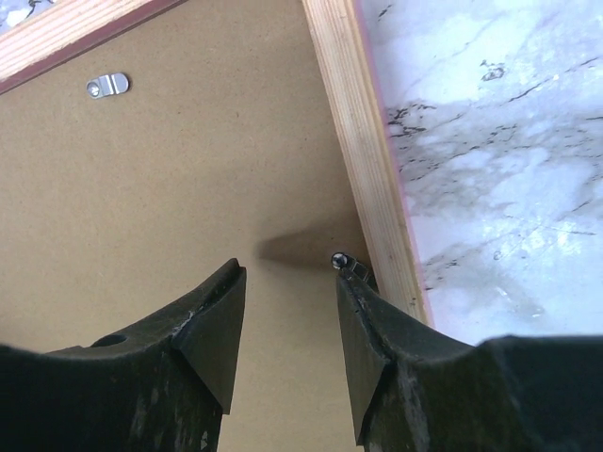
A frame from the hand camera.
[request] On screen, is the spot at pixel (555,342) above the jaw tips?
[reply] Nope.
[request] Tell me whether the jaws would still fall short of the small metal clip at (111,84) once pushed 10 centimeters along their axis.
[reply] nope
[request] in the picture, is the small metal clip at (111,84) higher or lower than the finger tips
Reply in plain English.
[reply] The small metal clip at (111,84) is higher in the picture.
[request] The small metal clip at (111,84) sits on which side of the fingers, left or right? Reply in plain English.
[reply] To grasp the small metal clip at (111,84), the jaws have to slide left.
